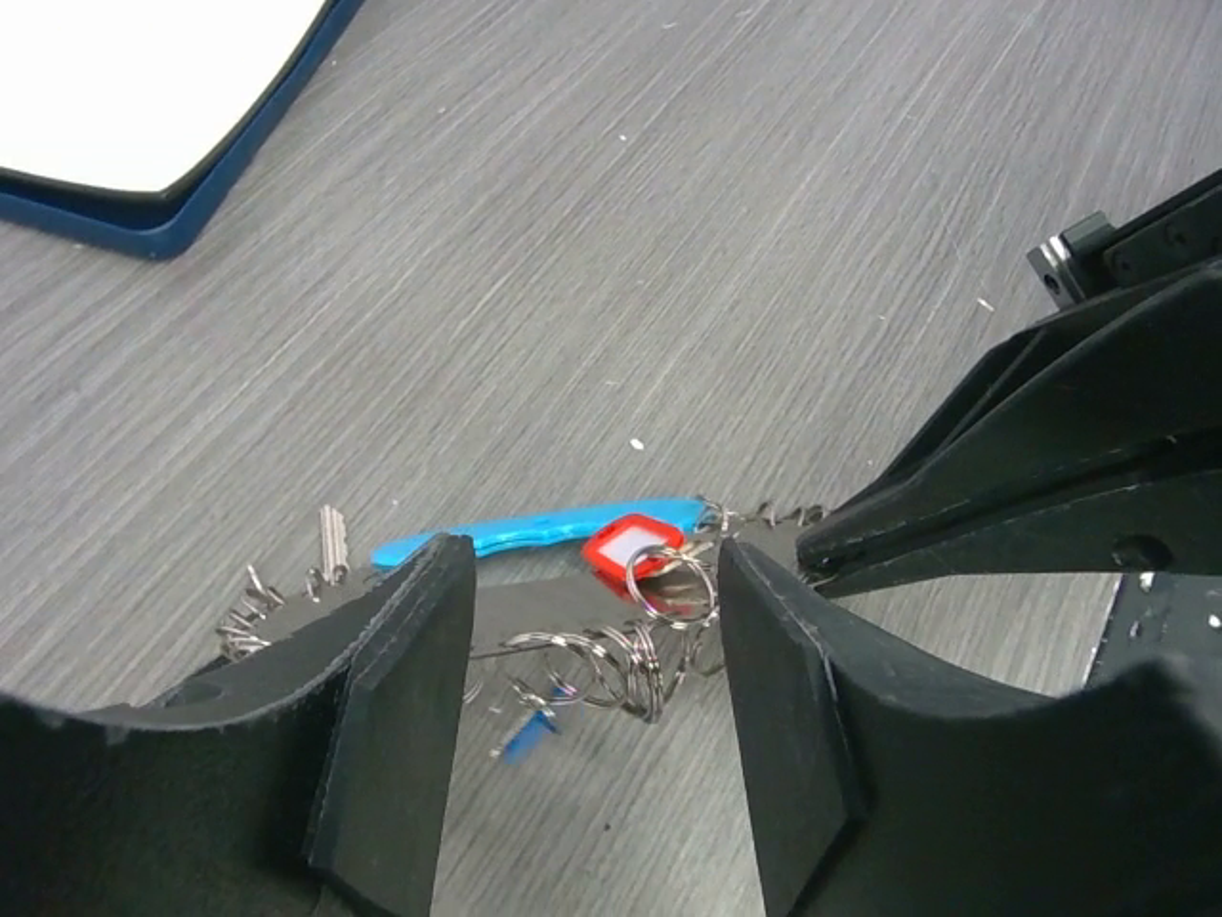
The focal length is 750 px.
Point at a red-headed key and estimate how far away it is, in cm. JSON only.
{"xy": [631, 551], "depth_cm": 22.1}
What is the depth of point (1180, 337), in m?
0.11
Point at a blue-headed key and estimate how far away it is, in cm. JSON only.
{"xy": [524, 734], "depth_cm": 24.8}
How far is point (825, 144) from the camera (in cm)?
38.6
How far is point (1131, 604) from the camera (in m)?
0.29
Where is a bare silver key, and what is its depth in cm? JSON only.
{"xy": [329, 545], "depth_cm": 26.9}
